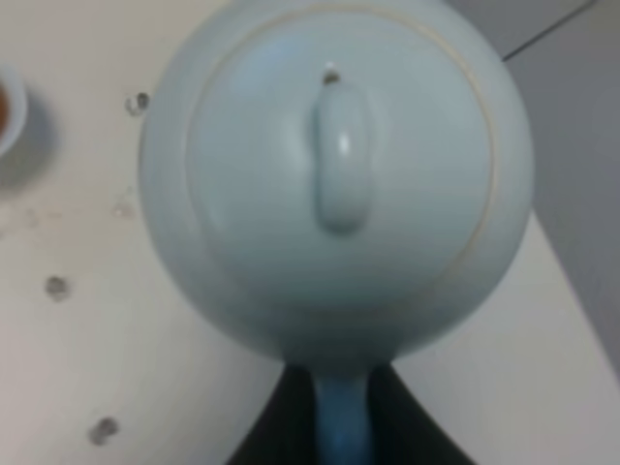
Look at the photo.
The range from the camera to the spot at pixel (408, 385) is 12.4 inches.
Seen from the camera, the spot at pixel (29, 392) lies at a depth of 9.9 inches.
Of the spot at pixel (72, 388) and the spot at pixel (547, 158), nearest the camera position is the spot at pixel (72, 388).
The z-distance from the camera to the spot at pixel (178, 378) is 10.8 inches.
